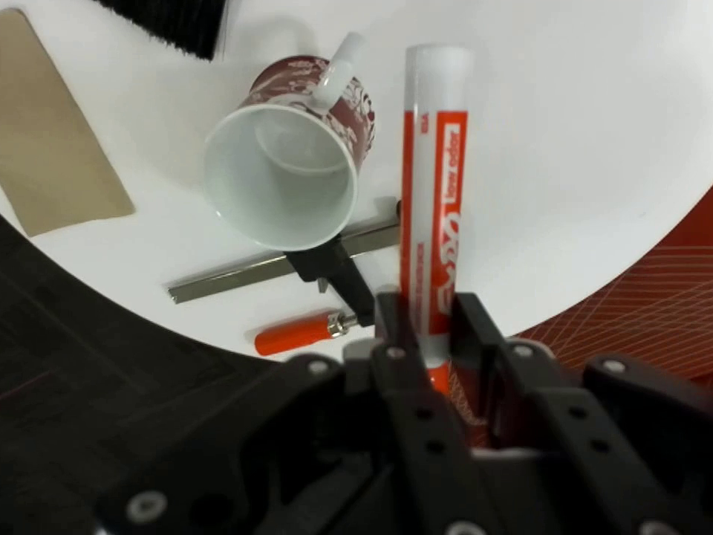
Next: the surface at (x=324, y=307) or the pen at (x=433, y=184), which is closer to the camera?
The pen at (x=433, y=184).
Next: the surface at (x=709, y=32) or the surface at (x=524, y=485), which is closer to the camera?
The surface at (x=524, y=485).
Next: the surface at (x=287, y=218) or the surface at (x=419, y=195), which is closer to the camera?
The surface at (x=419, y=195).
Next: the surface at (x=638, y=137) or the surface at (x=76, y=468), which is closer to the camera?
The surface at (x=638, y=137).
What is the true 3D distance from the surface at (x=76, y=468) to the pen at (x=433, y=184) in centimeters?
Around 270 cm.
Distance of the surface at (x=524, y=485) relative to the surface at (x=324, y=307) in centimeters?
Around 40 cm.
